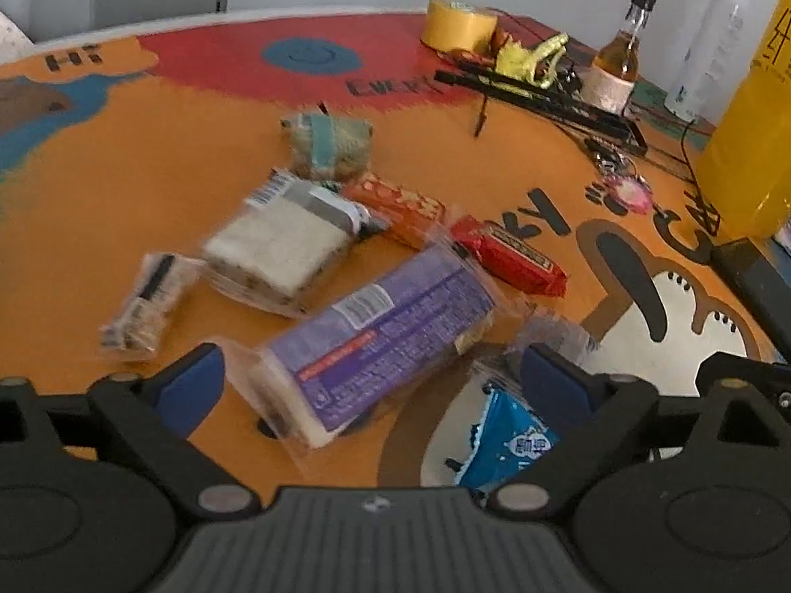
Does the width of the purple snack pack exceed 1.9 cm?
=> yep
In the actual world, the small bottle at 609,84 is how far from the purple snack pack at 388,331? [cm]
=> 41.2
